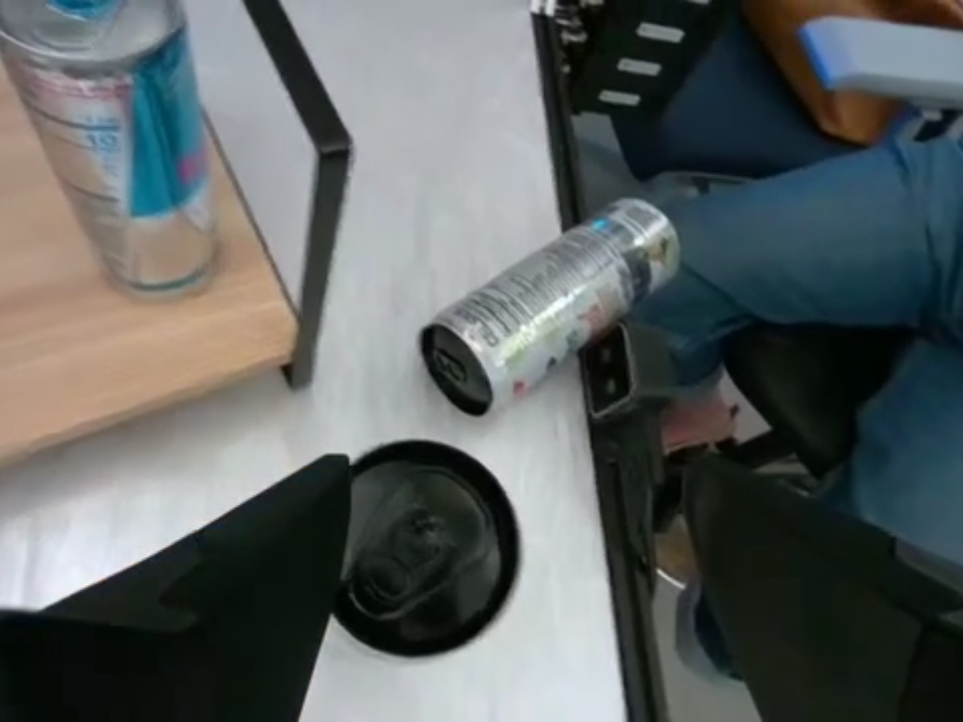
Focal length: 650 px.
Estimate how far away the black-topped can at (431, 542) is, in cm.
15.7
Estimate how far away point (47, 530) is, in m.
0.281
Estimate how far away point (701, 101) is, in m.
0.962
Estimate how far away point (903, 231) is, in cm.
60.9
